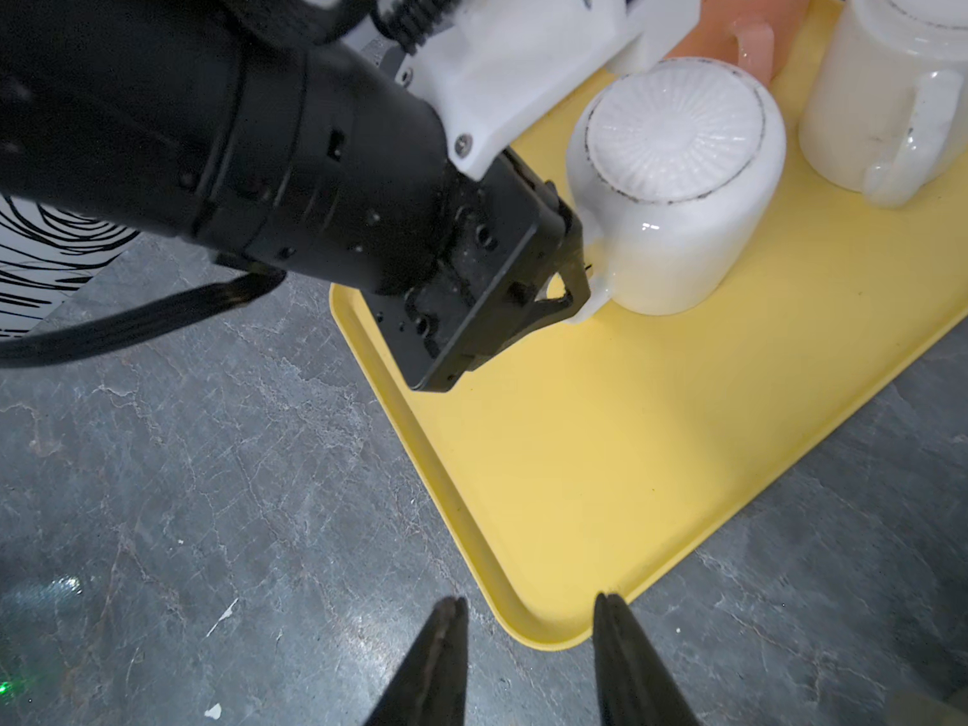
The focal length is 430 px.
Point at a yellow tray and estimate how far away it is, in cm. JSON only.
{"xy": [591, 452], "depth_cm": 23.4}
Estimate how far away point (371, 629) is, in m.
0.23
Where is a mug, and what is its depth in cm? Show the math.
Pixel: (676, 147)
Opposite edges: (572, 192), (776, 186)
Size in the image = √((776 − 572)² + (192 − 186)²) = 204 px
Actual size ≈ 8.3 cm
Depth = focal length × actual size / size in the image = 430 × 8.3 / 204 = 17.5 cm
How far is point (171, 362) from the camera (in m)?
0.33
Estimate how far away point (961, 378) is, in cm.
20.8
